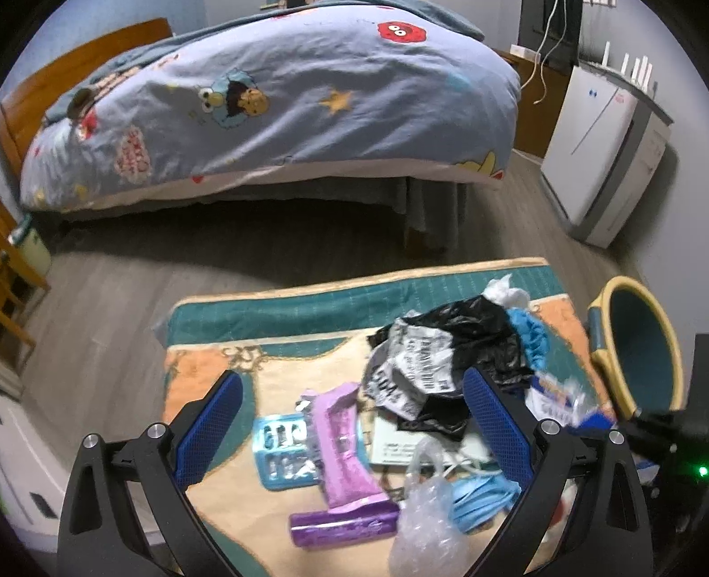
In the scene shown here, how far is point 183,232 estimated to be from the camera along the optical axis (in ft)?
2.319

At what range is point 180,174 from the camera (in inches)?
18.38

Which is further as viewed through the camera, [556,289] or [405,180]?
[405,180]

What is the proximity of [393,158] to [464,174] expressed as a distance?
0.345ft

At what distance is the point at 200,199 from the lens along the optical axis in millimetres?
553

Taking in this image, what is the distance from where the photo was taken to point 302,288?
0.304m

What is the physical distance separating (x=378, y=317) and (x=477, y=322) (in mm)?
107

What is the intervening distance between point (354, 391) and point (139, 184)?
2.259 ft

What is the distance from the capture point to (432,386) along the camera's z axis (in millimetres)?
188

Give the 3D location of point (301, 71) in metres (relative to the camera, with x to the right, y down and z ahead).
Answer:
(-0.084, -0.345, 0.330)

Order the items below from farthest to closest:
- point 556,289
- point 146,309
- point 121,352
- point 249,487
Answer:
point 146,309 > point 121,352 > point 556,289 > point 249,487

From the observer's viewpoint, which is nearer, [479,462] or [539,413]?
[539,413]

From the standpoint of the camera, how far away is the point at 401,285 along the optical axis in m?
0.307

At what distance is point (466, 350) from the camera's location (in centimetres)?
20.5

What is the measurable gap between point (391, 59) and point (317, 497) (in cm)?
52.2

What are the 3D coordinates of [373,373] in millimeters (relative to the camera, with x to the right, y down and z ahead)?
(16, 68, 215)

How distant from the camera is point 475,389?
98mm

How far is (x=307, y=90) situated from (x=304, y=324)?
35.6cm

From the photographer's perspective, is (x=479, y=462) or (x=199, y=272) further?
(x=199, y=272)

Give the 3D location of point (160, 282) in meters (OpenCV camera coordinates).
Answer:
(-0.518, -0.018, 0.603)

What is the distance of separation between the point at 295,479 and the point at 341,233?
582 mm

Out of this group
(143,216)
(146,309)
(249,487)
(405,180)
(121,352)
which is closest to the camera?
(249,487)

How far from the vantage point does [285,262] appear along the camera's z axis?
25.02 inches
